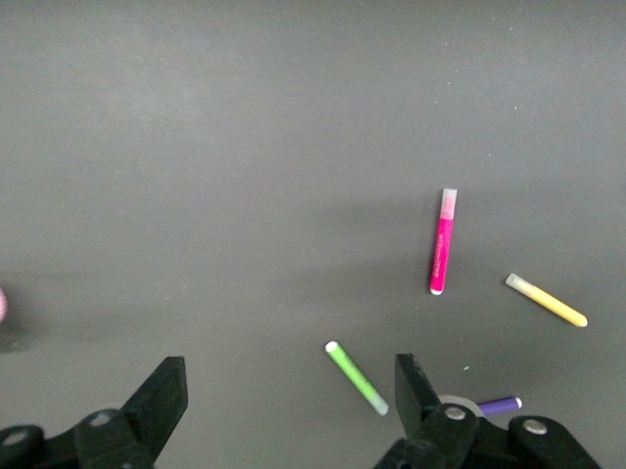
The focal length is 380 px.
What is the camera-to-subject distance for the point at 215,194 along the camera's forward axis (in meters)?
0.431

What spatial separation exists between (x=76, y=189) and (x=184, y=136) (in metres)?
0.136

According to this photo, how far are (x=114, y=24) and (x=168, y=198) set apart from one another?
0.181 metres

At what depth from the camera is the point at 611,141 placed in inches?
17.49

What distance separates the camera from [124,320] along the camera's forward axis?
466 mm

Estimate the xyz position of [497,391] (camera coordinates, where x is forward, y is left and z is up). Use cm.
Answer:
(53.0, -25.6, -21.6)

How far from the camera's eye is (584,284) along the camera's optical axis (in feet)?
1.619

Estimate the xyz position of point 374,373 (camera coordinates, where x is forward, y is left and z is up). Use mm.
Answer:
(510, -78, -182)

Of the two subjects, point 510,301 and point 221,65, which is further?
point 510,301

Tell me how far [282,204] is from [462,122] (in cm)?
22.5

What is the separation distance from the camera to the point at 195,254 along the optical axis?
44.9 centimetres

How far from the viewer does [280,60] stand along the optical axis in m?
0.397

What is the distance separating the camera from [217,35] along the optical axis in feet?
1.269

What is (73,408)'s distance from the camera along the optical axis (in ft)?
1.622

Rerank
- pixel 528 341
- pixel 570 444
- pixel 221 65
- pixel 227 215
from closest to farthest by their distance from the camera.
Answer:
pixel 570 444 → pixel 221 65 → pixel 227 215 → pixel 528 341

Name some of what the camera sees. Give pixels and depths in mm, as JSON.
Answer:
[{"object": "pink marker", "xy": [442, 241], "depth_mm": 457}]

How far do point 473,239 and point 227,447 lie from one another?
0.437m
